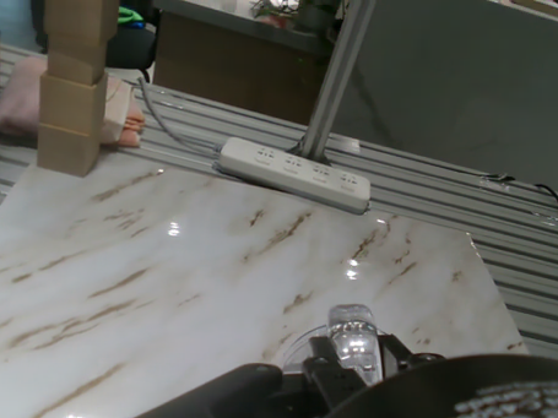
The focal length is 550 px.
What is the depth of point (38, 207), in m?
0.622
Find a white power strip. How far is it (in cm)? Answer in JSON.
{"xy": [263, 164], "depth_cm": 78.0}
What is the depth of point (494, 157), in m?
2.076
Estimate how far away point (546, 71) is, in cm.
188.3
